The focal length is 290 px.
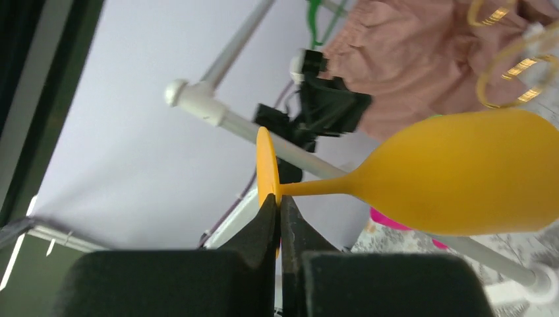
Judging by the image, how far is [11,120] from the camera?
2.044 meters

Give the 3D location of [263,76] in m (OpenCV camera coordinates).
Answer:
(-0.053, -0.236, 0.796)

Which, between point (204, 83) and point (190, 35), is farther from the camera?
point (190, 35)

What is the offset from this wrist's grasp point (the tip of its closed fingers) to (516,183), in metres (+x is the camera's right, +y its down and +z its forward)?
(0.125, -0.007, 0.000)

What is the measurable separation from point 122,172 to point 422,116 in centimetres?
84.0

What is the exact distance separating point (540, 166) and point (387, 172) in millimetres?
77

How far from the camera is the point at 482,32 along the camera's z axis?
0.642 metres

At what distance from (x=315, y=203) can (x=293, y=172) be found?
0.404 meters

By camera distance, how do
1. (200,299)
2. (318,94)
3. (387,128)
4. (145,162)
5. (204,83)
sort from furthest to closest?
(145,162) → (387,128) → (318,94) → (204,83) → (200,299)

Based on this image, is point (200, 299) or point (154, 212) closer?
point (200, 299)

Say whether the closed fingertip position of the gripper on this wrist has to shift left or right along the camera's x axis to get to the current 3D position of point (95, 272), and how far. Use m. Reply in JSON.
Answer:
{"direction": "left", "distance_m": 0.020}

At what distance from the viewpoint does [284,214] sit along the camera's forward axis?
0.110 m

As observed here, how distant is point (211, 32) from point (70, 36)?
2007mm

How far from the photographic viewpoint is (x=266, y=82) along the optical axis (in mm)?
800

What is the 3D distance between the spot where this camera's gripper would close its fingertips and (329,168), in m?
0.187

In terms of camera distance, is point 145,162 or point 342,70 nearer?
point 342,70

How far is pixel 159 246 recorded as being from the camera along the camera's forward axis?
0.893m

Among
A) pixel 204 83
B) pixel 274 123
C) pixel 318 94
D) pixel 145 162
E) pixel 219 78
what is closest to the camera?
pixel 204 83

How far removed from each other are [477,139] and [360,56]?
1.814 ft

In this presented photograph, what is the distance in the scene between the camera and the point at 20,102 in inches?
80.22

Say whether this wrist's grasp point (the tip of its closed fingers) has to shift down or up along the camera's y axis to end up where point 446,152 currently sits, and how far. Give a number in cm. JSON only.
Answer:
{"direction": "up", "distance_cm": 2.3}

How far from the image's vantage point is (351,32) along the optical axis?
0.628m

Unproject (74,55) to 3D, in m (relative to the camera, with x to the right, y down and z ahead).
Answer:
(-1.573, -0.805, 2.132)

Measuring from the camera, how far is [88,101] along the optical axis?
77.8 cm

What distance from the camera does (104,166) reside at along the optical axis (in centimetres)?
82.2

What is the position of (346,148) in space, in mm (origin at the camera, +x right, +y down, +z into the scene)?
(195, -39, 868)

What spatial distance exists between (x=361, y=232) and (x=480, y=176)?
0.792m
